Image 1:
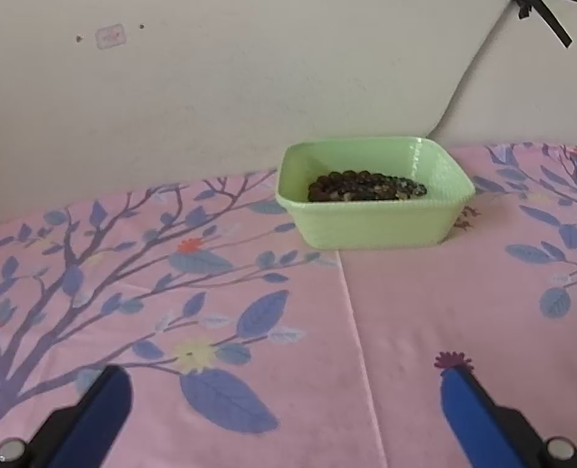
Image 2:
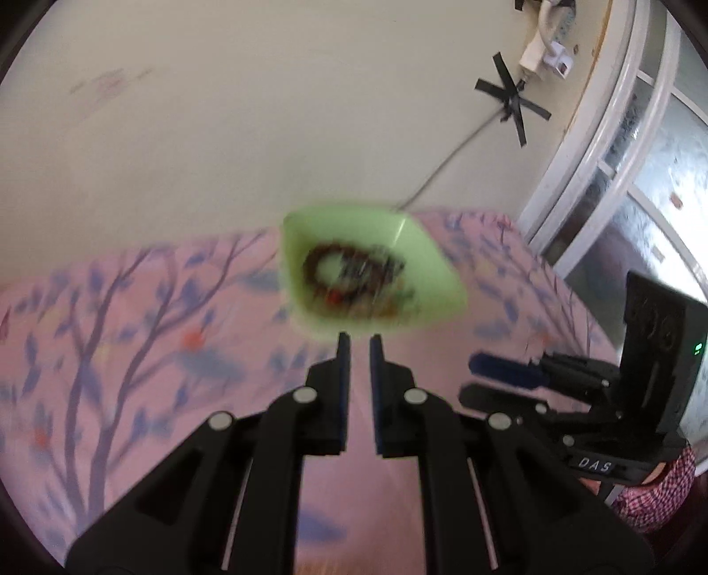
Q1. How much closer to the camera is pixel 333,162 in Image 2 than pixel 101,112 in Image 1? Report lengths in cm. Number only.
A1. 10.5

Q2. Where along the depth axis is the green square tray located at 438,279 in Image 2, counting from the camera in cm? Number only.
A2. 29.5

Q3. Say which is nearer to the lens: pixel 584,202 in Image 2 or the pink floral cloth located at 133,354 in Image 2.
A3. pink floral cloth located at 133,354 in Image 2

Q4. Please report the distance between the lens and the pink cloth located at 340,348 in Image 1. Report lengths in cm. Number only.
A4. 24.0

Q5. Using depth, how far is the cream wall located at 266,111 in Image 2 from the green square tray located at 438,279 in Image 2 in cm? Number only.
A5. 25.3

